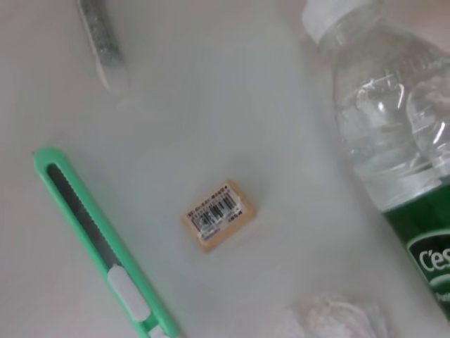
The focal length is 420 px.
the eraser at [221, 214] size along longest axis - 31 mm
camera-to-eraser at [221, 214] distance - 201 mm
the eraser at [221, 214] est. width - 22 mm
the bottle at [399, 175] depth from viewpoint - 171 mm
